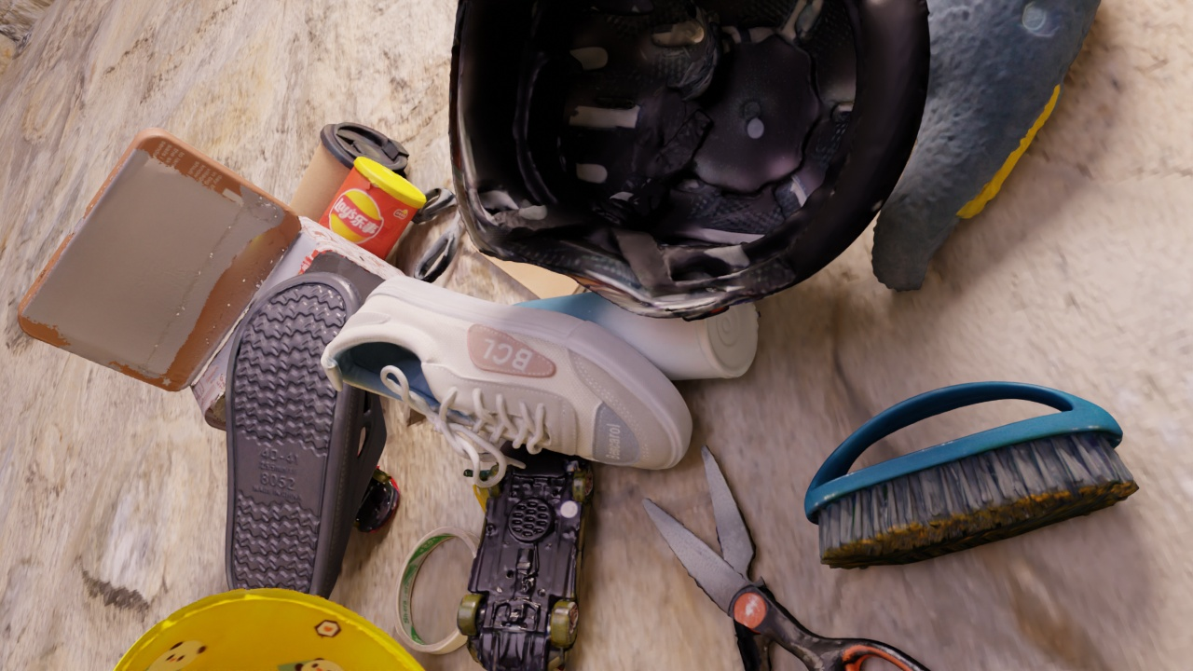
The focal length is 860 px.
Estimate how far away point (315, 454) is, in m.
0.615
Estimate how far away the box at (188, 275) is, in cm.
68.0
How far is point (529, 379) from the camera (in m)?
0.480
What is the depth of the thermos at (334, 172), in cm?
85.5
